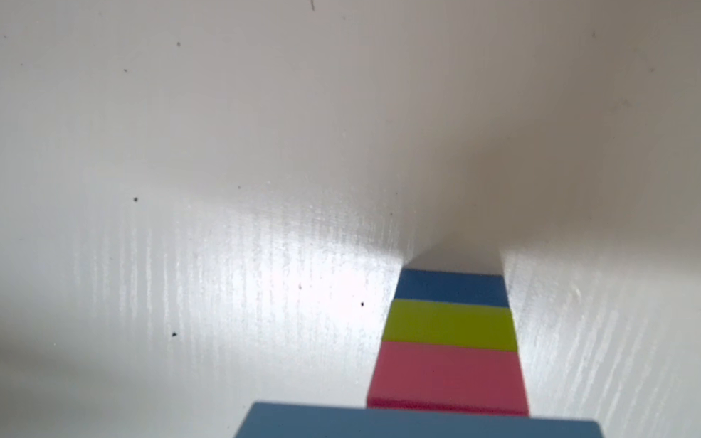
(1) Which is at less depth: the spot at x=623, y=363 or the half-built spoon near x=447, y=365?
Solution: The half-built spoon near x=447, y=365
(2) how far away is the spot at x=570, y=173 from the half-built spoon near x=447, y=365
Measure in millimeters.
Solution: About 62 mm
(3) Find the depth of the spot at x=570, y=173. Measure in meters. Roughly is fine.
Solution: About 0.13 m
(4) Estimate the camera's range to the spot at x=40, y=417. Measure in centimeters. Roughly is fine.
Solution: About 19 cm
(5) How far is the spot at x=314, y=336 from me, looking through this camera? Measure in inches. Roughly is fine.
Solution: About 6 in
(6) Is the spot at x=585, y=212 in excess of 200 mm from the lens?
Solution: No
